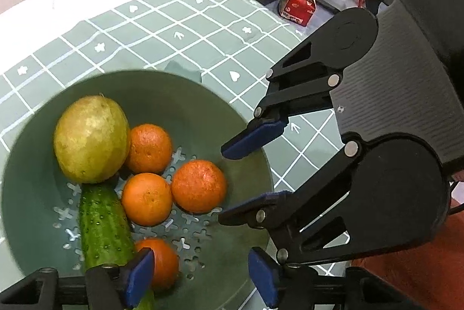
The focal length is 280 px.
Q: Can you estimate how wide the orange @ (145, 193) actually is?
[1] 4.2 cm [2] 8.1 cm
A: [1] 4.2 cm
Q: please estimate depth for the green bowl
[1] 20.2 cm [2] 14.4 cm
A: [1] 20.2 cm
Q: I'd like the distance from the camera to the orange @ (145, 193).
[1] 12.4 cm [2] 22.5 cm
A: [2] 22.5 cm
